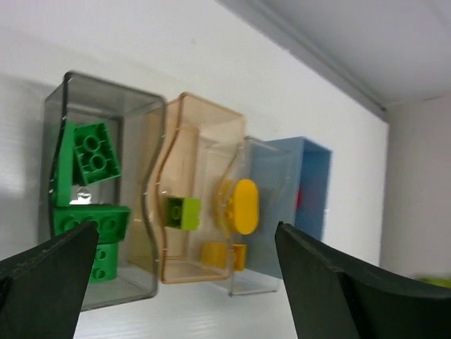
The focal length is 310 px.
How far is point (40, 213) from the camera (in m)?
0.251
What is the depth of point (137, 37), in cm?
30.5
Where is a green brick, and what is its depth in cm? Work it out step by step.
Position in the image: (182, 210)
Edges: (182, 229), (183, 198)
Apparent size = sqrt((183 - 182)**2 + (229 - 198)**2) = 31 px
Physical size ~ 3.0 cm
Depth = focal length * physical size / apparent size = 310 * 3.0 / 31 = 30.0 cm
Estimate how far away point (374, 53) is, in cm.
56.8
